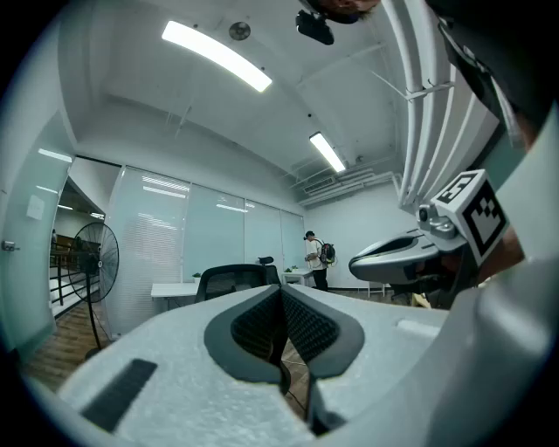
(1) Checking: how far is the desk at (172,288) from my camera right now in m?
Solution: 1.26 m.
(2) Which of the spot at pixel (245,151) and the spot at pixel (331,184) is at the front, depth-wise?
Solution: The spot at pixel (245,151).
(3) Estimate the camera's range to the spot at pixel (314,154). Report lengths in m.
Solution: 2.65 m.
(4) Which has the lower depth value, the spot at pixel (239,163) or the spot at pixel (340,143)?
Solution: The spot at pixel (340,143).
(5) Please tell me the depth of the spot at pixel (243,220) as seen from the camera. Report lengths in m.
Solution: 2.49 m.
